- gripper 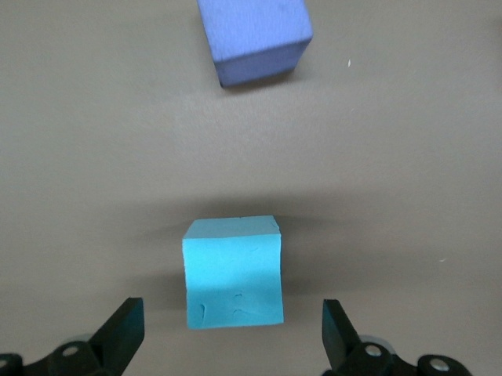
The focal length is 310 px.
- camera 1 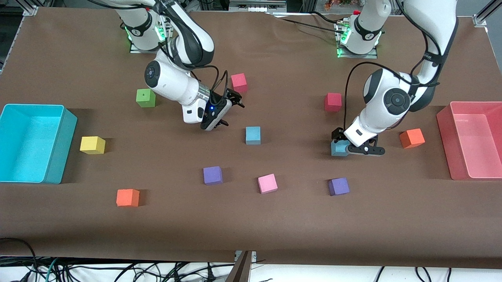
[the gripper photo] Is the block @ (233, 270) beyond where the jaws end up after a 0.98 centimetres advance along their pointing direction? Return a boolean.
True
